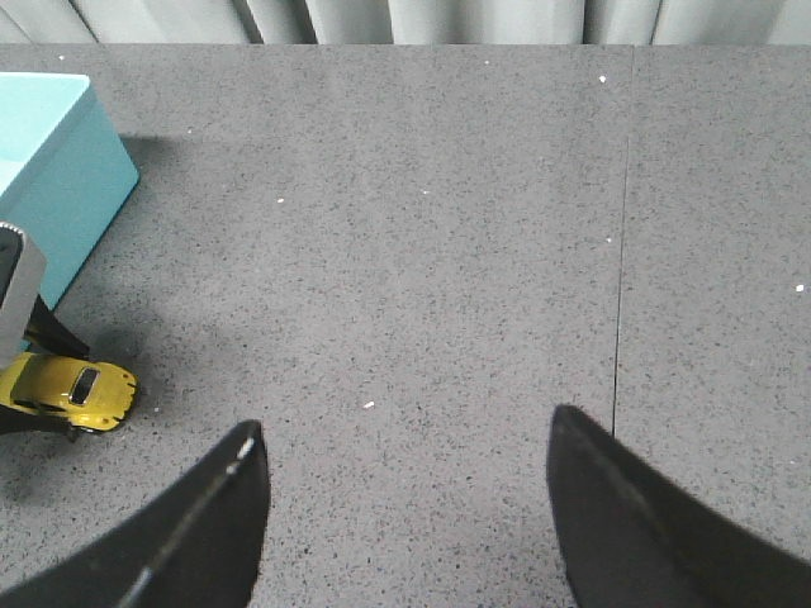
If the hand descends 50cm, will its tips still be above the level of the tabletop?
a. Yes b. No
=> b
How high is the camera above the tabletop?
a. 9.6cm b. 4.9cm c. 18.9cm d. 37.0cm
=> d
